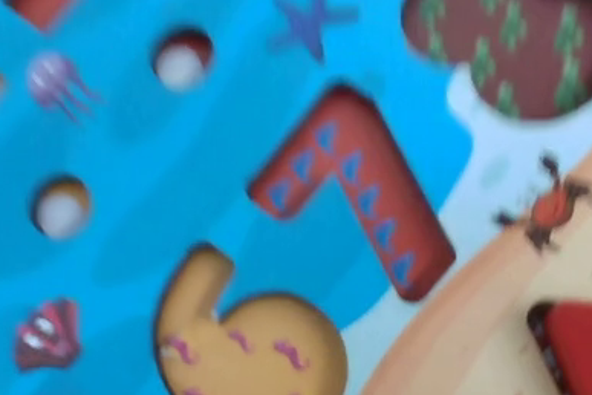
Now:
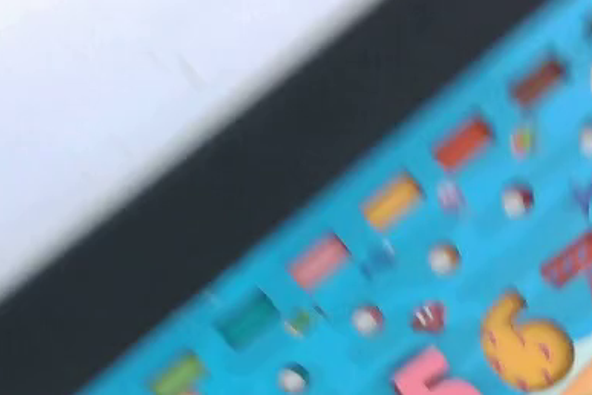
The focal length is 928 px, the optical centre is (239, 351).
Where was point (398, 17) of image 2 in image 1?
out of view
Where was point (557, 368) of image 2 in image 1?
[319, 388]
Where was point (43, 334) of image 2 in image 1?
out of view
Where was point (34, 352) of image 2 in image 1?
out of view
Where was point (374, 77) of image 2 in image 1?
out of view
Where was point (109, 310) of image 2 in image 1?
out of view
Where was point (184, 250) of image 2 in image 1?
out of view
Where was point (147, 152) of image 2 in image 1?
out of view
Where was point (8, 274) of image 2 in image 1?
out of view
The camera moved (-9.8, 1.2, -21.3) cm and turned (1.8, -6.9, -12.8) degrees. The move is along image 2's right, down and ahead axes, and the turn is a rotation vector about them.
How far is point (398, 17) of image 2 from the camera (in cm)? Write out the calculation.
In image 1: out of view, so can't triangulate
Depth: about 45.9 cm
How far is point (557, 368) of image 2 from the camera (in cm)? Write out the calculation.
In image 1: (319, 388)
Lens distortion: small
Without the rotation = (319, 388) rotated by (-1.8, 6.9, 12.8) degrees = (419, 448)
Parallax in x = 419 - 557 = -138 px
Pixels from centre = 419 - 239 = 180 px
Depth = (focal length * move right - pixels from centre * move ahead) / parallax = (928 * (-9.8) - 180 * (-21.3)) / (-138) = (-9094.4 - (-3834)) / (-138) = -5260.4 / (-138) = 38.1 cm
